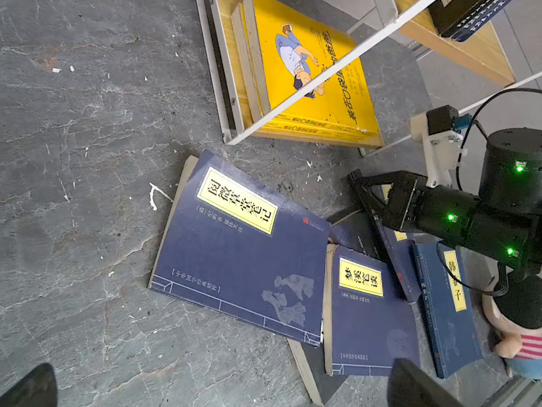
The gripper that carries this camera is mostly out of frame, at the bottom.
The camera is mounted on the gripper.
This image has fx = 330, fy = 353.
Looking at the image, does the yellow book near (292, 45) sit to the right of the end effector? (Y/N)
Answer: Y.
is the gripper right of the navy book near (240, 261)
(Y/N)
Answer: N.
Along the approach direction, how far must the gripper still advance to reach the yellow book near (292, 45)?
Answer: 0.383m.
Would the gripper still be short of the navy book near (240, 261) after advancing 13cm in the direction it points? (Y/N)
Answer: Y.
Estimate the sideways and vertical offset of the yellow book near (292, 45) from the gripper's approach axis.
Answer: 0.090m to the right / 0.055m up.
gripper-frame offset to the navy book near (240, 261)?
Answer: 0.019m to the right / 0.115m down / 0.205m forward.
